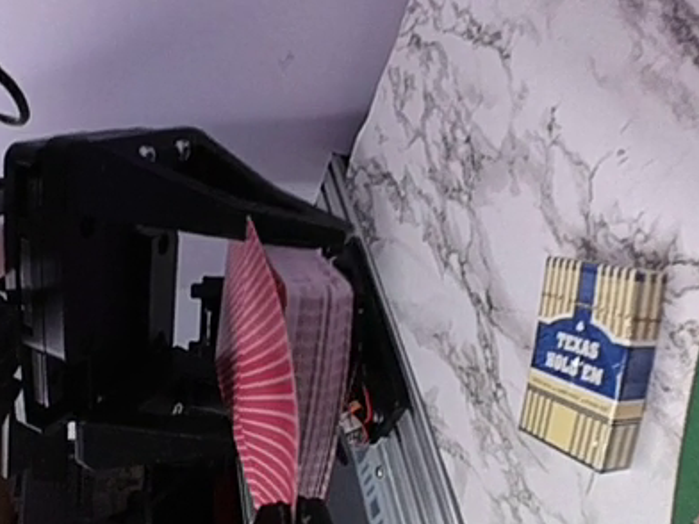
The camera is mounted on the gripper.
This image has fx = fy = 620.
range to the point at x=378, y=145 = 22.2 inches
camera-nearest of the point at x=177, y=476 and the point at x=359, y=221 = the point at x=359, y=221
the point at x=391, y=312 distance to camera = 20.1 inches
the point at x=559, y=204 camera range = 12.7 inches
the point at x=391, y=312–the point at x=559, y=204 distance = 8.5 inches
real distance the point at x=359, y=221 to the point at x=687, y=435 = 16.1 inches
